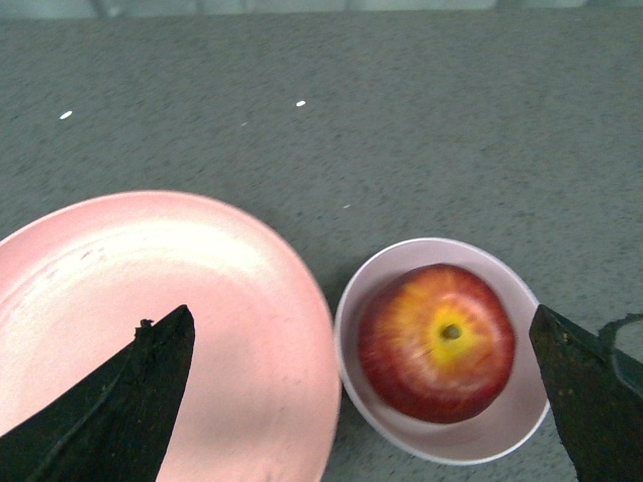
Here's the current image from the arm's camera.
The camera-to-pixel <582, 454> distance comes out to 0.083m.
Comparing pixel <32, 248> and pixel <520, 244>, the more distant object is pixel <520, 244>.
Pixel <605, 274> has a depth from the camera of 0.296m.
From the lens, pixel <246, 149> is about 0.321m away.
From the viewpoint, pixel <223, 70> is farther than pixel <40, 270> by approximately 0.123m.
